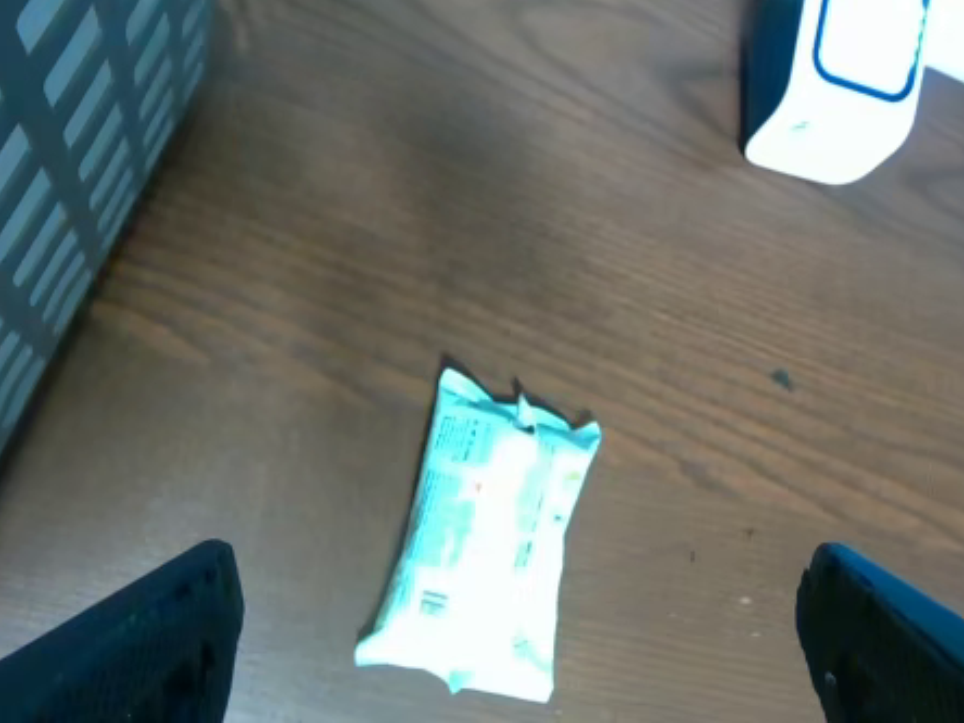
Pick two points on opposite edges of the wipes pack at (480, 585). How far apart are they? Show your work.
Actual span ~ 13.0 cm
Opposite edges: (450, 684), (535, 406)
Apparent span = sqrt((535 - 450)**2 + (684 - 406)**2) = 291 px
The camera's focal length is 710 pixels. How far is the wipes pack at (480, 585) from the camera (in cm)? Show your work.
Depth = focal length * actual span / apparent span = 710 * 13.0 / 291 = 31.7 cm
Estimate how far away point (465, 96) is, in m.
0.395
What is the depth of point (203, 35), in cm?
27.7
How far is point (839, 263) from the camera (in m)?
0.452
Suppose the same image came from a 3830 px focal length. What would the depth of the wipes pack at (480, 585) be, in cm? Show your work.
Depth = focal length * actual span / apparent span = 3830 * 13.0 / 291 = 171.1 cm
